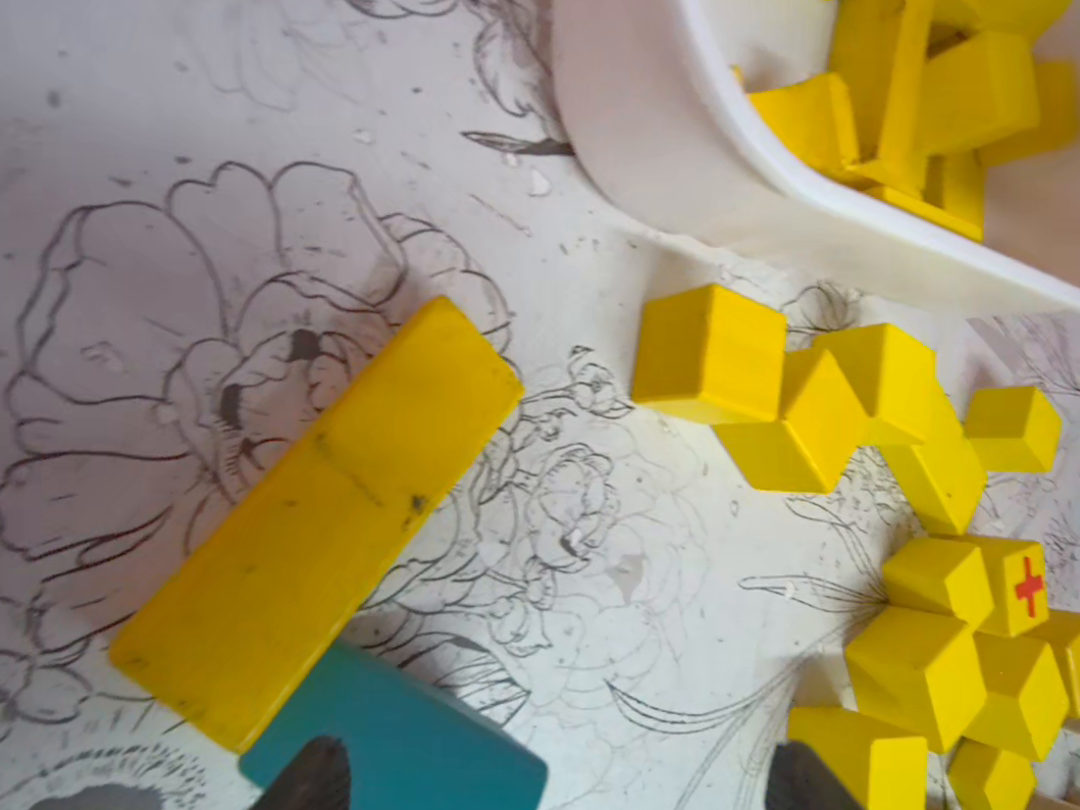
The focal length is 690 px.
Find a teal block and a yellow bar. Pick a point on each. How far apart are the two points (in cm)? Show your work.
Teal block: at (400, 798), depth ≈ 13.4 cm
Yellow bar: at (316, 512), depth ≈ 13.8 cm
Gap in the image plane ≈ 5.5 cm
Depth gap = 13.8 − 13.4 = 0.4 cm
Distance = √(gap in the image plane² + depth gap²) = √(5.5² + 0.4²) = 5.5 cm
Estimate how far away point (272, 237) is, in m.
0.150
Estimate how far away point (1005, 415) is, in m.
0.282
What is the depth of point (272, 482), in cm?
13.5
